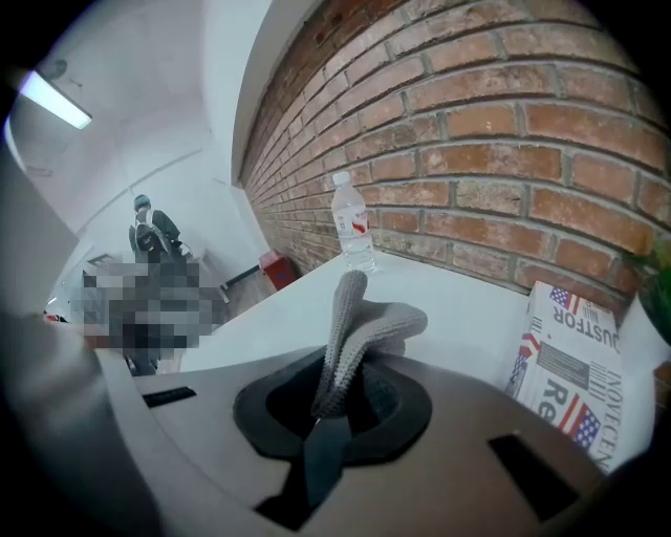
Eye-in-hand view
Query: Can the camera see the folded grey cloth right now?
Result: yes
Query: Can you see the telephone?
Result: no
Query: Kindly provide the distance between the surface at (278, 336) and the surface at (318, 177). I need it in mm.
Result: 511 mm
